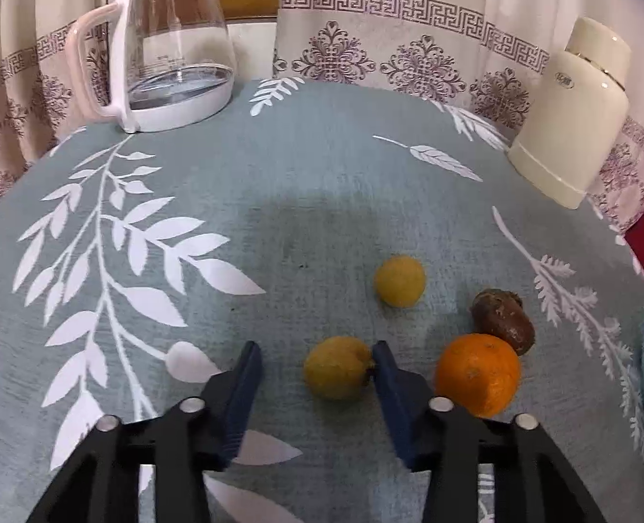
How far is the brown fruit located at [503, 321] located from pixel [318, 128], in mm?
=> 236
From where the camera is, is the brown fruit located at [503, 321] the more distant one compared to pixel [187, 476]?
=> yes
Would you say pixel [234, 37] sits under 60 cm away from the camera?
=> yes
